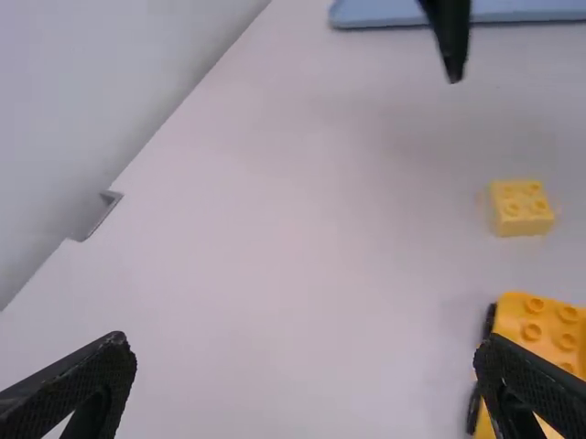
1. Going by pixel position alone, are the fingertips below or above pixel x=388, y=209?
below
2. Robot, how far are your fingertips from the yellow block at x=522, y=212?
~21.6 centimetres
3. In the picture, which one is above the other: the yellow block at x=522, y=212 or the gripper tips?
the yellow block at x=522, y=212
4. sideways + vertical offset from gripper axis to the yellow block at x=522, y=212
right: 15.1 centimetres, down: 2.8 centimetres
